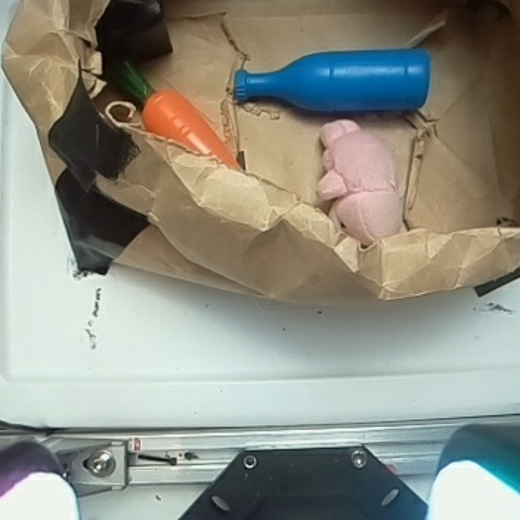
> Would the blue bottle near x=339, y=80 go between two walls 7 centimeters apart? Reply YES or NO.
YES.
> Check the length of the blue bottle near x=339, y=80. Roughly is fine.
close to 11 centimeters
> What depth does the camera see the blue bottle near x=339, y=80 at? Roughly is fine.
About 28 centimeters from the camera.
